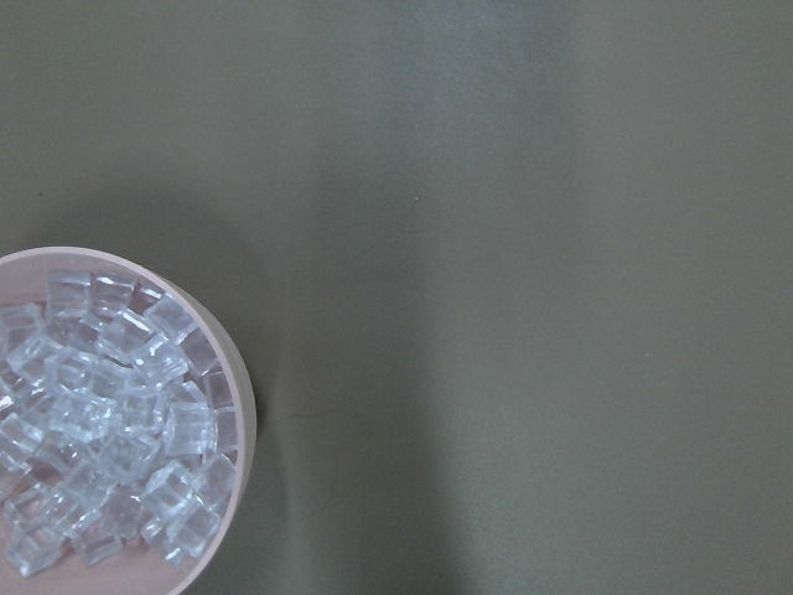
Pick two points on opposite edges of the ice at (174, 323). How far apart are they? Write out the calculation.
Real size ≈ 2.3 cm
Edge pixels: (156, 304), (186, 335)
Size in the image = √((186 − 156)² + (335 − 304)²) = 43 px
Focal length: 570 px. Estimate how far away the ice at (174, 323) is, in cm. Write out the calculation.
Distance = focal length × real size / size in the image = 570 × 2.3 / 43 = 30.5 cm
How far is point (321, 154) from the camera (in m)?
0.381
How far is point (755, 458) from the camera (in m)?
0.353
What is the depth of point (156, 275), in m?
0.292
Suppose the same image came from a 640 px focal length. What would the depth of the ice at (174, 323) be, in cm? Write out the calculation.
Distance = focal length × real size / size in the image = 640 × 2.3 / 43 = 34.2 cm
